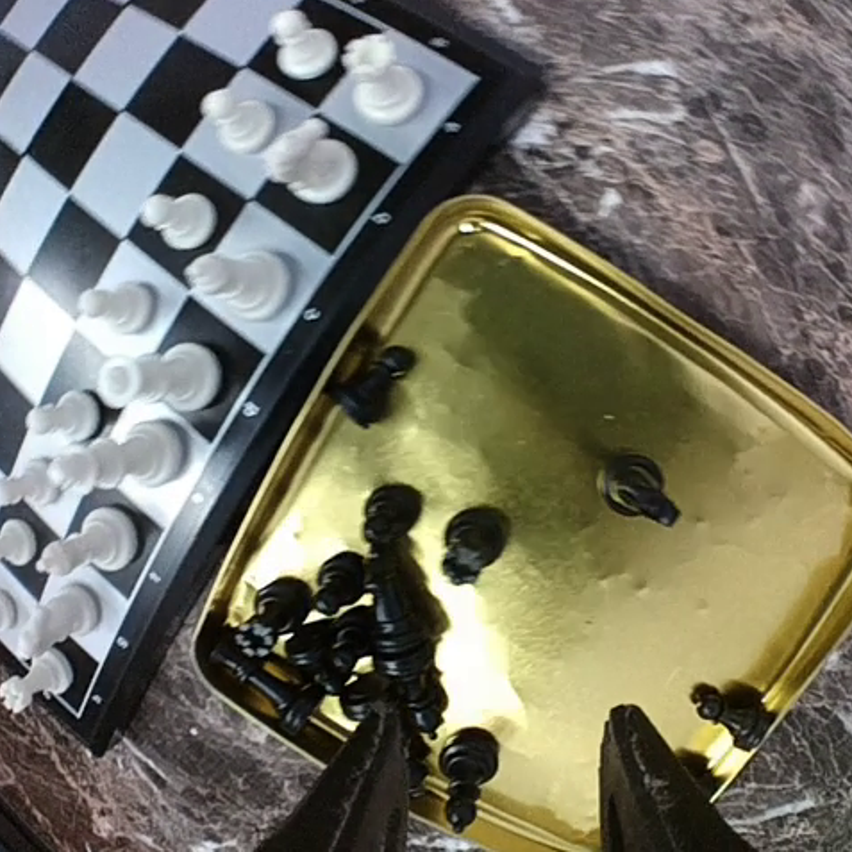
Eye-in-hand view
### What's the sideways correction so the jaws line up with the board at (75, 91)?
Left 146 mm

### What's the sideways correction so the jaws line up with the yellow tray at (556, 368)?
Right 15 mm

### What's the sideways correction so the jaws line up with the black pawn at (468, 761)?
Left 11 mm

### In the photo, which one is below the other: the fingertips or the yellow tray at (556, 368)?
The fingertips

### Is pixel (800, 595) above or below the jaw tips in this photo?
Above

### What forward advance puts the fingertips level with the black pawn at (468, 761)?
Around 50 mm

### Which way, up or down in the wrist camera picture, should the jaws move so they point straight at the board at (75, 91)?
Up

